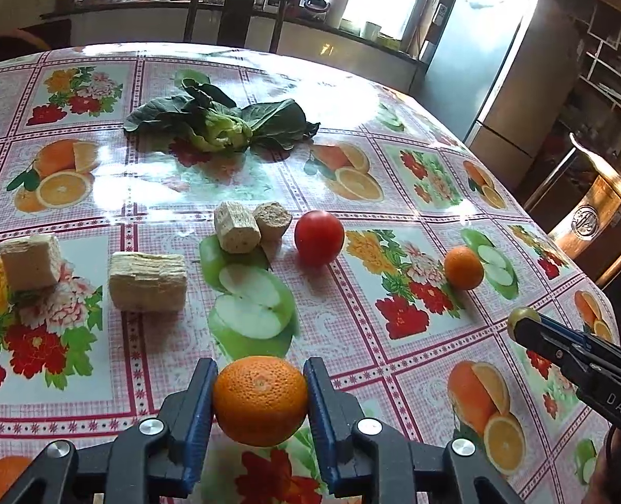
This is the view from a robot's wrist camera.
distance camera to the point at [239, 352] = 141 mm.
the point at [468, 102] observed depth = 1240 mm.
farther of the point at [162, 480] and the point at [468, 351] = The point at [468, 351].
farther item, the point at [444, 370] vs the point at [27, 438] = The point at [444, 370].
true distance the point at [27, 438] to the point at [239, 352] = 108 mm.
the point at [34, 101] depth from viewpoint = 197 mm.
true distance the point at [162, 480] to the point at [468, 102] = 1615 mm.
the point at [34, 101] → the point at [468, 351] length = 434 mm.
